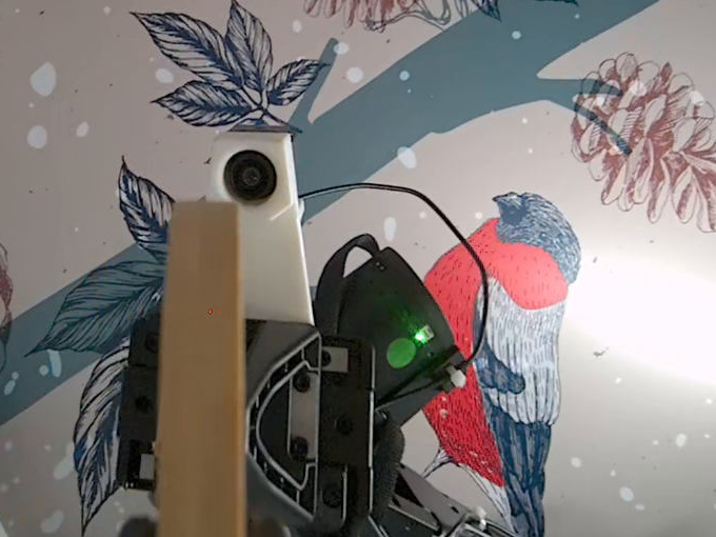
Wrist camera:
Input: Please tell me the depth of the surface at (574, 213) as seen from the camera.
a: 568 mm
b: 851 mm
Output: b: 851 mm
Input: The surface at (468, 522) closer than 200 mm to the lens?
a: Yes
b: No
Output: b: No
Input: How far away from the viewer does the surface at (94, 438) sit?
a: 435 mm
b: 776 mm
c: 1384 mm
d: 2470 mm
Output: b: 776 mm
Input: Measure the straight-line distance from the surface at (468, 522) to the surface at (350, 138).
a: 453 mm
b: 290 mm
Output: a: 453 mm
